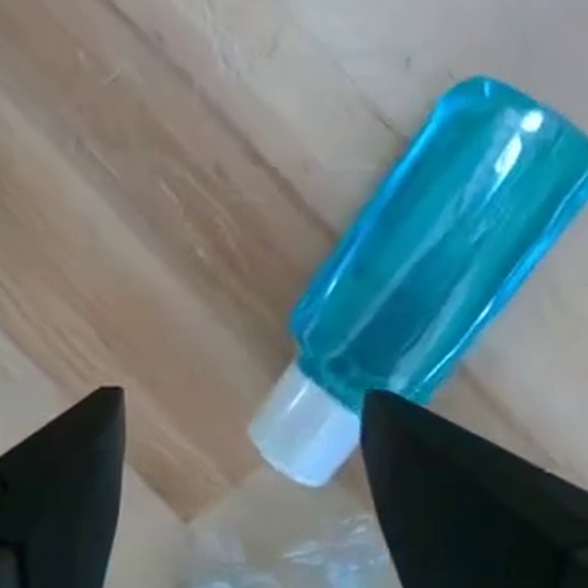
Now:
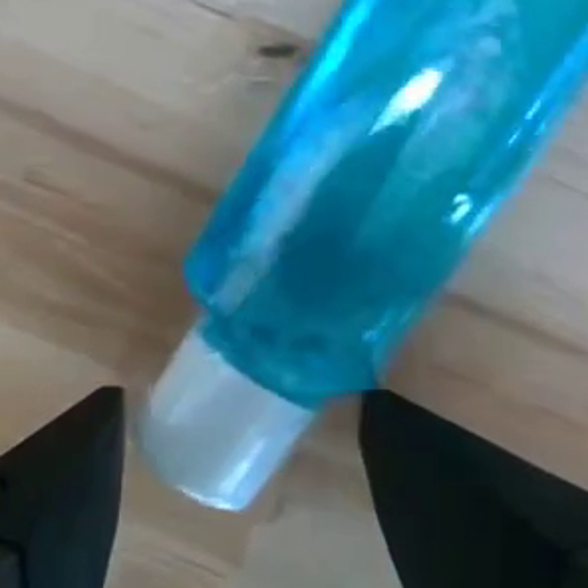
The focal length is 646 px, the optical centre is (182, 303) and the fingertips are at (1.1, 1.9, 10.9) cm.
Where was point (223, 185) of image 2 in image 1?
[338, 228]
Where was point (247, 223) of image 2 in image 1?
[333, 278]
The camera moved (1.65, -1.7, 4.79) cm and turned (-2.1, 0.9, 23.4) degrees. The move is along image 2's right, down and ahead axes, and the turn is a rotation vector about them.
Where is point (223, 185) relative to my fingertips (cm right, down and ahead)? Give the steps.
Match in image 1: (338, 228)
Lens distortion: small
With the camera's turn undone = (338, 228) rotated by (2.1, -0.9, -23.4) degrees = (281, 151)
Disparity in x = 281 - 223 = 58 px
Pixels from centre = 281 - 182 = 99 px
Depth = (focal length * move right - pixels from centre * move ahead) / disparity = (646 * 1.65 - 99 * 4.79) / 58 = (1065.9 - 474.21) / 58 = 591.69 / 58 = 10.2 cm
Right of the camera = (x - centre x) * depth / focal length = (223 - 182) * 10.2 / 646 = 0.6 cm
Down from the camera = (y - centre y) * depth / focal length = (185 - 303) * 10.2 / 646 = -1.9 cm
Offset = (right, down, depth) - fingertips = (0.6, -1.9, 10.2) - (1.1, 1.9, 10.9) = (-0.5, -3.8, -0.7) cm
If I closed now, would that point be between the fingertips? no
